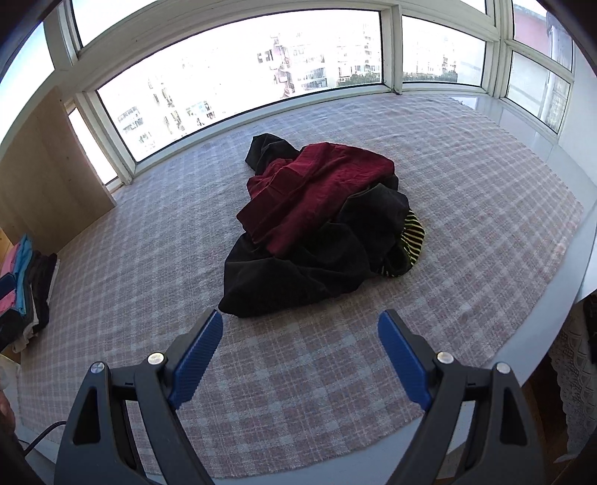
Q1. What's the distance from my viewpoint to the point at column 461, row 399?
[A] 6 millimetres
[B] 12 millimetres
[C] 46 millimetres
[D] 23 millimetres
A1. [C]

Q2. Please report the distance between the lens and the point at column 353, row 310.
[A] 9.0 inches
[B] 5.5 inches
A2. [A]

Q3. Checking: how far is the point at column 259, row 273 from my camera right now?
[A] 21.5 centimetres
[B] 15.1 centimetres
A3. [A]

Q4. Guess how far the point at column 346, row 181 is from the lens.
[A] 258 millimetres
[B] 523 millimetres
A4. [A]

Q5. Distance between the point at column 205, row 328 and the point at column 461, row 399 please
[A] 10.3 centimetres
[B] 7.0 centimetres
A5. [A]

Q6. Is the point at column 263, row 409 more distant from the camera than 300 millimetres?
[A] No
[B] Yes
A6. [A]

